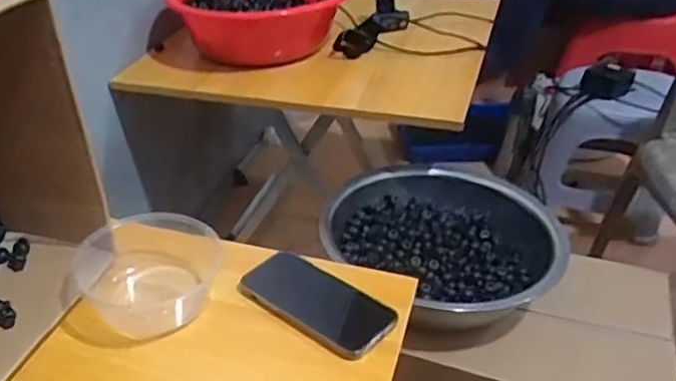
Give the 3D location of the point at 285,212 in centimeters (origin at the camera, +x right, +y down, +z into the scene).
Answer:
(-13.4, 5.3, 148.1)

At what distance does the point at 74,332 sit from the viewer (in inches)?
21.46

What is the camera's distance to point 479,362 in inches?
32.55

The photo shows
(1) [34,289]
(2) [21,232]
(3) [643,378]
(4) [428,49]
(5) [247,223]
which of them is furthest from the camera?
(5) [247,223]

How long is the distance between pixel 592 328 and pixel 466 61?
0.490 metres

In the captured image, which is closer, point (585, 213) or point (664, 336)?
point (664, 336)

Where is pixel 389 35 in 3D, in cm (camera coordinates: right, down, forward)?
(7.8, -26.4, 114.4)

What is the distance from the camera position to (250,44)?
1.090 metres

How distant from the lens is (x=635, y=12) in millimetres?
1843

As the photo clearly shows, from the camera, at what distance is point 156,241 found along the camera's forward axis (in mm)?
656

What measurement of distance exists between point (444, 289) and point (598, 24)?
3.982 feet

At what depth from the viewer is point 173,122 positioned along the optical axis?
4.963 feet

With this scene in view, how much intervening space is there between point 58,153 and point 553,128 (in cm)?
112.2

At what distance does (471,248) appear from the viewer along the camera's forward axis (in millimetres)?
937

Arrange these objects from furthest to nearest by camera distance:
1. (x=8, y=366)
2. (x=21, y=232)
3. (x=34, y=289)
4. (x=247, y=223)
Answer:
1. (x=247, y=223)
2. (x=21, y=232)
3. (x=34, y=289)
4. (x=8, y=366)

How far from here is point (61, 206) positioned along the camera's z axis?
60.3 centimetres

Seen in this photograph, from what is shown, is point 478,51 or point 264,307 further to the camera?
point 478,51

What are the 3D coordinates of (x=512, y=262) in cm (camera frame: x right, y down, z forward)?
(24.0, 10.7, 94.1)

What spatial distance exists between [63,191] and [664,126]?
1.150m

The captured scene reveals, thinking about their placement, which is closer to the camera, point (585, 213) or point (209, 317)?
point (209, 317)

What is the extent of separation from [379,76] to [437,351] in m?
0.517

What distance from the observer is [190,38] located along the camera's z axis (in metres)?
1.149

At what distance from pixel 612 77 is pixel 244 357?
1178 millimetres
